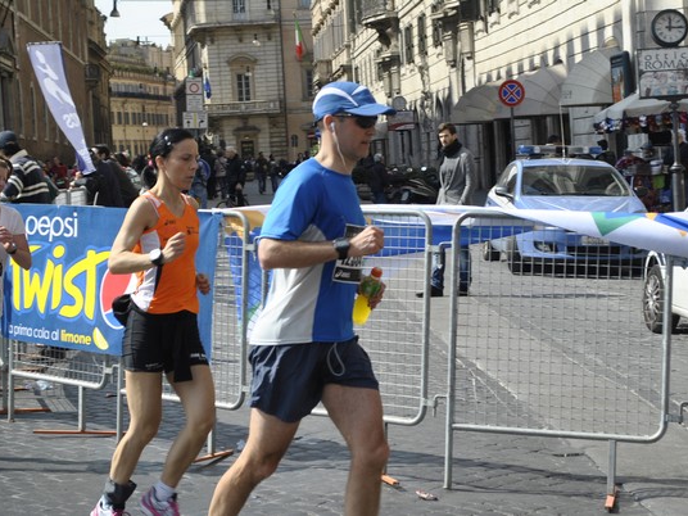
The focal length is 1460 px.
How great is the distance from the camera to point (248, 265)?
25.1ft

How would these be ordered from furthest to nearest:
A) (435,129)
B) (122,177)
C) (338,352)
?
(435,129), (122,177), (338,352)

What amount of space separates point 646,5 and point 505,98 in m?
3.16

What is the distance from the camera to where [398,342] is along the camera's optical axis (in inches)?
287

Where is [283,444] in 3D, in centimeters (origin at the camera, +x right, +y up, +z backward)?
(-21, -65, -510)

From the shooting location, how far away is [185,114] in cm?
3238

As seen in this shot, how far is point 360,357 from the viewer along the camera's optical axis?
5136mm

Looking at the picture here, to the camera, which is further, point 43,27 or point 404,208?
point 43,27

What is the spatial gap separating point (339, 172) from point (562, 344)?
2.23m

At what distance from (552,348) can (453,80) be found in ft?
144

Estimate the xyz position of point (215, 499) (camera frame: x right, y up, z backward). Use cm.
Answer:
(-44, -83, -504)

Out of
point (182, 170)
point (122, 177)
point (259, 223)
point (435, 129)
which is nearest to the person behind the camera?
point (182, 170)

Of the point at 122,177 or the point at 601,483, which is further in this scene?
the point at 122,177

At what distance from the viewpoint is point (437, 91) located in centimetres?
5456

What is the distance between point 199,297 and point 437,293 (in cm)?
129

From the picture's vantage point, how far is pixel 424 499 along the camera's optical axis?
22.2ft

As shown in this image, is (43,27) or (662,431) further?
(43,27)

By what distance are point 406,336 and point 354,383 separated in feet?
7.31

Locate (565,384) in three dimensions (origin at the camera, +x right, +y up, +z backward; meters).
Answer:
(1.05, -0.60, -6.93)

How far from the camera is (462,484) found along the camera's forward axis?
7.05m

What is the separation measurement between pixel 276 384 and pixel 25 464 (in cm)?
312

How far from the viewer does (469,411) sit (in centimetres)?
728

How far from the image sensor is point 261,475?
5038mm
